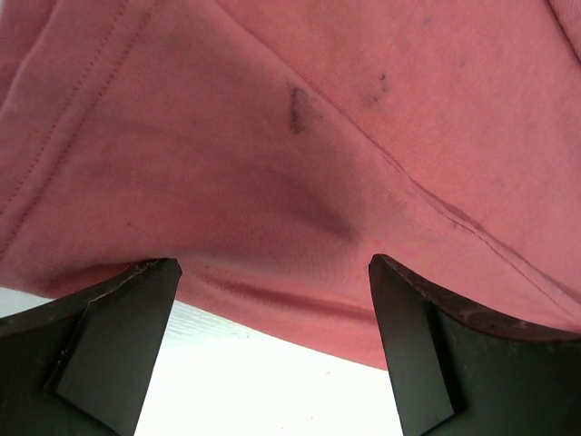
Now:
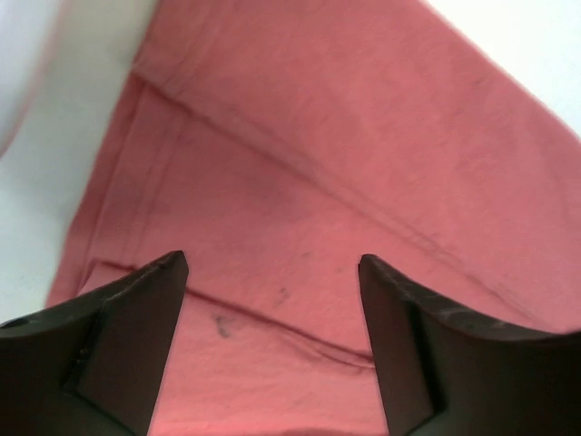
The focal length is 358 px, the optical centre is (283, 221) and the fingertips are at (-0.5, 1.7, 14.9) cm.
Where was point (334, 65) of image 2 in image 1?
out of view
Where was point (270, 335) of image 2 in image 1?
[357, 144]
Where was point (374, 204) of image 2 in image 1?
out of view
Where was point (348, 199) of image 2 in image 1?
out of view
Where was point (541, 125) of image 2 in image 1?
out of view
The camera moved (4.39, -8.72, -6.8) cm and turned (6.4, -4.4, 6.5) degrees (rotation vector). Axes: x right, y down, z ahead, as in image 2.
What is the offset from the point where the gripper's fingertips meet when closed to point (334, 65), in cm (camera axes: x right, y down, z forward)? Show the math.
In image 1: out of view, so can't triangulate
Depth by eye ≈ 16.6 cm
Right of the camera = (x - centre x) × depth / focal length = (334 - 283) × 16.6 / 358 = 2.4 cm
Down from the camera = (y - centre y) × depth / focal length = (65 - 221) × 16.6 / 358 = -7.2 cm
Offset = (right, down, depth) - fingertips = (2.4, -7.2, 16.6) - (-0.5, 1.7, 14.9) = (2.9, -8.9, 1.7) cm
Between the fingers? no
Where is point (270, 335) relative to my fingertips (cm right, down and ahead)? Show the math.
In image 1: (357, 144)
Lens distortion: small
Corrected for the turn = (357, 144) rotated by (-6.4, 4.4, -6.5) degrees = (377, 175)
Shift in y = 175 - 335 = -160 px
Pixels from centre = 175 - 221 = -46 px
Depth = (focal length × move down - pixels from centre × move ahead) / shift = (358 × (-8.72) - (-46) × (-6.8)) / (-160) = (-3121.76 - 312.8) / (-160) = -3434.56 / (-160) = 21.5 cm
Right of the camera = (x - centre x) × depth / focal length = (270 - 283) × 21.5 / 358 = -0.8 cm
Down from the camera = (y - centre y) × depth / focal length = (335 - 221) × 21.5 / 358 = 6.8 cm
Offset = (right, down, depth) - fingertips = (-0.8, 6.8, 21.5) - (-0.5, 1.7, 14.9) = (-0.3, 5.1, 6.6) cm
Between the fingers? no
